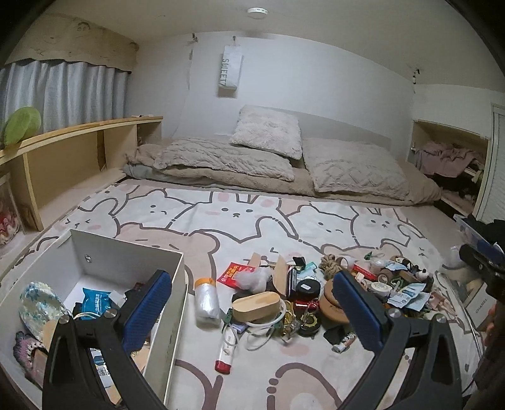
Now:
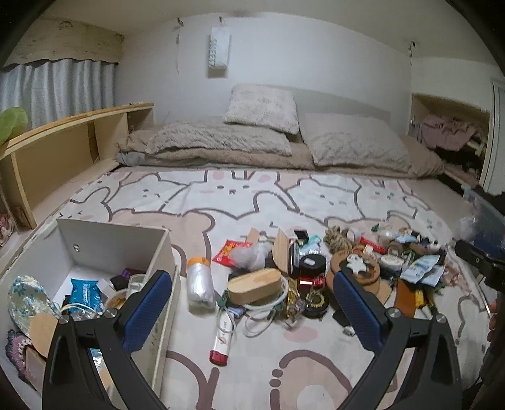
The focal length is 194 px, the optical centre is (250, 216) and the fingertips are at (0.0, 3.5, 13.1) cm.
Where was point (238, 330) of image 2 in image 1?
[240, 344]
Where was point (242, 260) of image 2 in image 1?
[245, 282]
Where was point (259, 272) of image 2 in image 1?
[261, 295]
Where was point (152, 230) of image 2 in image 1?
[168, 251]
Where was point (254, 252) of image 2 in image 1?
[257, 276]
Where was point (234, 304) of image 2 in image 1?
[238, 321]
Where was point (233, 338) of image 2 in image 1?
[236, 350]
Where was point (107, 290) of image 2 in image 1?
[122, 303]
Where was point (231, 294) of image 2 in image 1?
[235, 313]
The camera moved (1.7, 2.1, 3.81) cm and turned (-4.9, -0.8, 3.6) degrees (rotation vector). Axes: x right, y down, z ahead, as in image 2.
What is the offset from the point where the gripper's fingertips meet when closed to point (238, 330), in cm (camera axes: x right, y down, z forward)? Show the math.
Same point in image 1: (240, 344)
Lens distortion: too large to triangulate
Estimated depth ≈ 24.1 cm
Right of the camera ≈ -1.7 cm
Down from the camera ≈ 16.3 cm
From the fingertips = (right, down, depth) − fingertips = (-1.7, 16.3, 24.1) − (0.0, 3.5, 13.1) = (-1.7, 12.8, 11.0) cm
Between the fingers? no
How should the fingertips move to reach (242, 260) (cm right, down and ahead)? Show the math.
Same point in image 1: (245, 282)
Lens distortion: small
Corrected for the turn = (245, 282) rotated by (4.9, 0.8, -3.6) degrees = (251, 264)
Shift in x = 251 − 242 = 9 px, too small to triangulate
Estimated depth ≈ 31.4 cm
Right of the camera = (x − centre x) × depth ÷ focal length = (242 − 250) × 31.4 ÷ 194 = -1.3 cm
Down from the camera = (y − centre y) × depth ÷ focal length = (260 − 216) × 31.4 ÷ 194 = 7.1 cm
From the fingertips = (right, down, depth) − fingertips = (-1.3, 7.1, 31.4) − (0.0, 3.5, 13.1) = (-1.3, 3.6, 18.3) cm
Between the fingers? no
